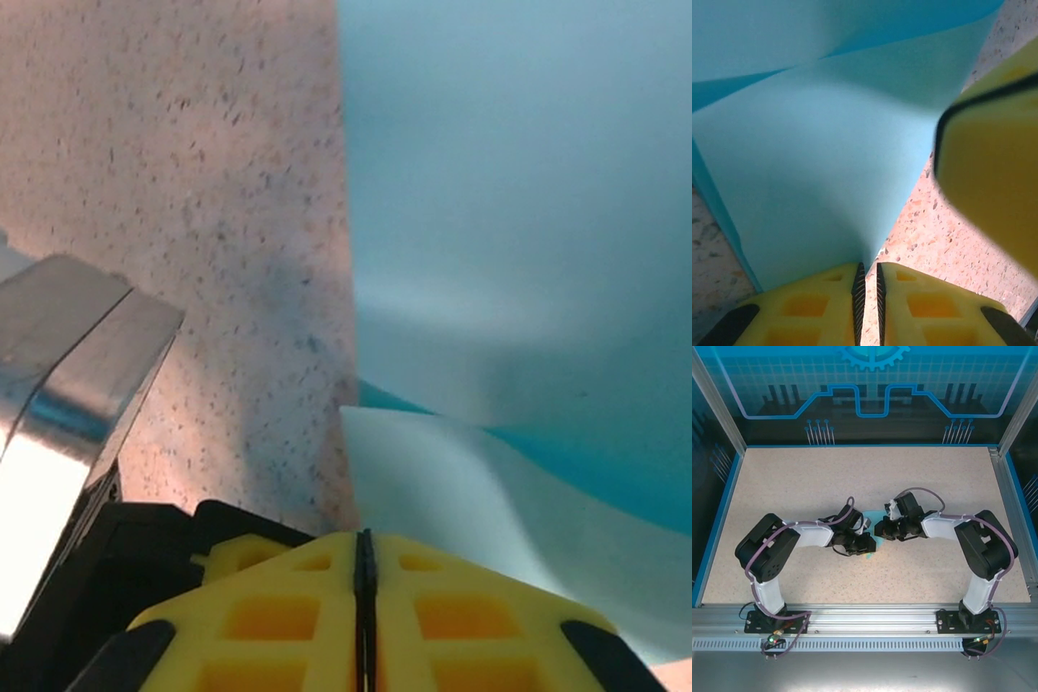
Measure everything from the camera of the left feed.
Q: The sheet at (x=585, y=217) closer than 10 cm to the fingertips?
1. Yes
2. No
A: 1.
